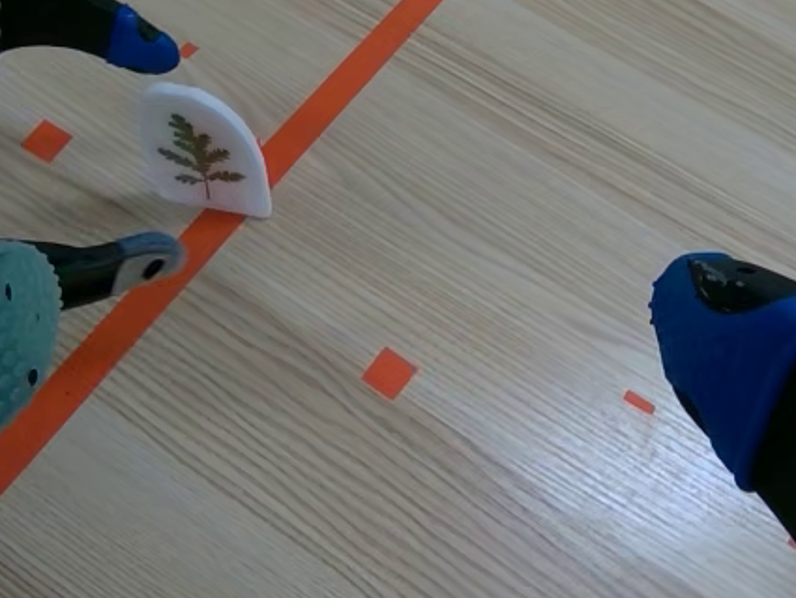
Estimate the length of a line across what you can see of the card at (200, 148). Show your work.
Physical size ≈ 5.5 cm
Opposite edges: (140, 137), (263, 160)
Apparent size = √((263 - 140)² + (160 - 137)²) = 125 px
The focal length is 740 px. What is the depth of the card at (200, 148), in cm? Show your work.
Depth = focal length × physical size / apparent size = 740 × 5.5 / 125 = 32.6 cm
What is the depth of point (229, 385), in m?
0.333
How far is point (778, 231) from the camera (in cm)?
40.0
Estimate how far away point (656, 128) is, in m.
0.421
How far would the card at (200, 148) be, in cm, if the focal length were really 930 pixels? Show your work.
Depth = focal length × physical size / apparent size = 930 × 5.5 / 125 = 40.9 cm
